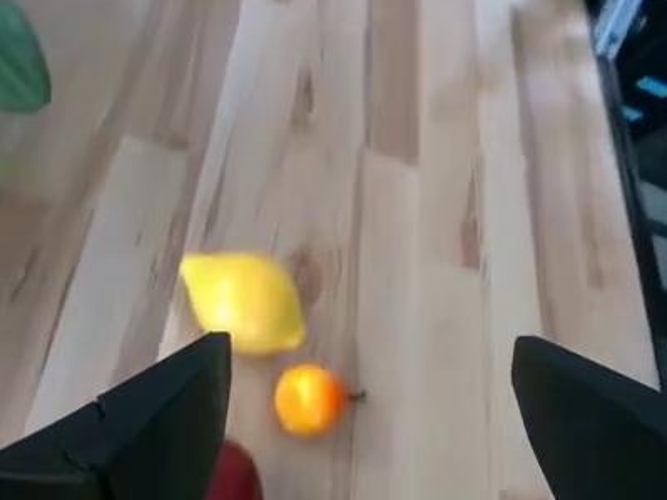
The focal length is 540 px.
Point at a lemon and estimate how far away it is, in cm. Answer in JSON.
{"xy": [239, 285], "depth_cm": 23.5}
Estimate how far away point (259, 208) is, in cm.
29.4
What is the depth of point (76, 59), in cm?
28.9
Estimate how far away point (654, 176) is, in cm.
203.4
